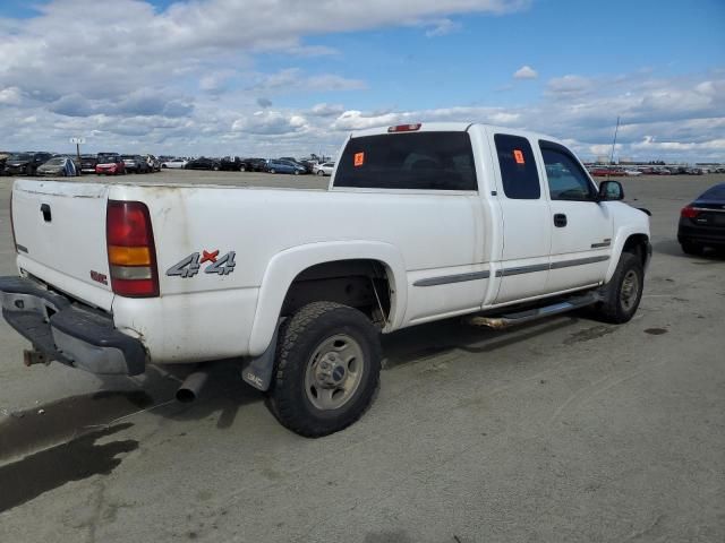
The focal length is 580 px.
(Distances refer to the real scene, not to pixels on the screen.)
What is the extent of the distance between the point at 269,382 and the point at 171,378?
4.97ft

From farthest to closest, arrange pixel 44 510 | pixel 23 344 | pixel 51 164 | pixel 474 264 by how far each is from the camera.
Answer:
pixel 51 164 > pixel 23 344 > pixel 474 264 > pixel 44 510

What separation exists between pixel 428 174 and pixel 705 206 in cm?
901

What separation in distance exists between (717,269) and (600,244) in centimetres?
598

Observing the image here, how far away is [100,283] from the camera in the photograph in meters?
2.99

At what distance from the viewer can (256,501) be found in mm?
2898

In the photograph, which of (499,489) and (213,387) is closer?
(499,489)

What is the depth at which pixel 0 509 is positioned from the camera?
2791mm

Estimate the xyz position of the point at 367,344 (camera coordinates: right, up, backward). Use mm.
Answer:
(32, -465, -3684)

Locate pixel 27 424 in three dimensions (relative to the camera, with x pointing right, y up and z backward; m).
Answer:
(-2.12, -0.97, -3.68)

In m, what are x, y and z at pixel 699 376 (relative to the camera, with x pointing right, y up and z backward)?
(2.76, -0.86, -4.74)

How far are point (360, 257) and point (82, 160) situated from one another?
4270cm

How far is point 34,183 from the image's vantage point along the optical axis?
3.74 m

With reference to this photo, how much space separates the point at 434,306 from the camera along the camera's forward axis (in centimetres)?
409

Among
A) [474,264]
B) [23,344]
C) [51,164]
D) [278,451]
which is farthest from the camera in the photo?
[51,164]

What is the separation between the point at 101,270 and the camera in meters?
2.95

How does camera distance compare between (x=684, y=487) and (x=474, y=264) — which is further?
(x=474, y=264)

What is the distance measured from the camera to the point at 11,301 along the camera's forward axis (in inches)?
141

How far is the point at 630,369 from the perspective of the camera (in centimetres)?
489

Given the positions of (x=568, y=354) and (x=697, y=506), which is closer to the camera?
(x=697, y=506)

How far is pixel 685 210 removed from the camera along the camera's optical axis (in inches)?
460

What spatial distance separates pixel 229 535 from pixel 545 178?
379cm

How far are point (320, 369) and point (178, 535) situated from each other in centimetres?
123
